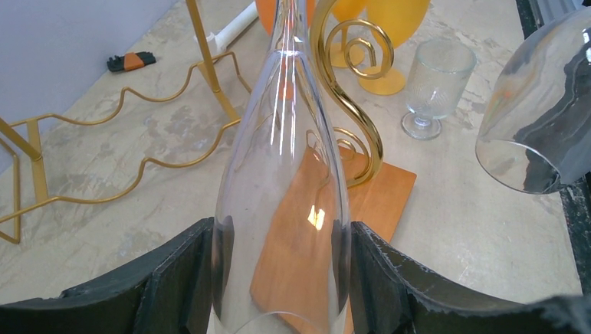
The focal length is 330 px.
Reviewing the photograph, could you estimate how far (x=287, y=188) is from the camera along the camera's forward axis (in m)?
0.107

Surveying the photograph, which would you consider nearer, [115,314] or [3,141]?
[115,314]

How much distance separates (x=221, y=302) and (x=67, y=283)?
316 millimetres

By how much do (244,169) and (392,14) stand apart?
389mm

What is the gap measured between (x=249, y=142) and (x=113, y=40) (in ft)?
1.995

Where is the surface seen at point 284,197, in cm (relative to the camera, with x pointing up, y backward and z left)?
(-1.0, -10.7, 0.4)

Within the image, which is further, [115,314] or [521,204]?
[521,204]

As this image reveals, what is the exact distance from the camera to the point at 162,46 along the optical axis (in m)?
0.624

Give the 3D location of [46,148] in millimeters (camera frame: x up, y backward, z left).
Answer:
(26, -471, 354)

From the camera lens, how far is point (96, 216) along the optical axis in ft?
1.293

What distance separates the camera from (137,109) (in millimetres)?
515

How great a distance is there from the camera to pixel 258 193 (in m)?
0.107

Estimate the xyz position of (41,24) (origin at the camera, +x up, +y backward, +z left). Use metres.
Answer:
(0.199, -0.469, 0.355)

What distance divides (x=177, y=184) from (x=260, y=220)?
0.339 m

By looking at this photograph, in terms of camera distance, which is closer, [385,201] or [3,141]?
[385,201]

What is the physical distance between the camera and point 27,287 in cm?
34.3

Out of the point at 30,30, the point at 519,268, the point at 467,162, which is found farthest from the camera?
the point at 30,30

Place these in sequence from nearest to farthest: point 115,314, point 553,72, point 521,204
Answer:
1. point 115,314
2. point 553,72
3. point 521,204

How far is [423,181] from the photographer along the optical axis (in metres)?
0.404

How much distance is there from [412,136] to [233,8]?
48.5 cm

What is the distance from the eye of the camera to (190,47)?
61.7 cm

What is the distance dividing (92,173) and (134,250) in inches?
5.60

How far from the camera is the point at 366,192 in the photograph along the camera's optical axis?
0.373 m
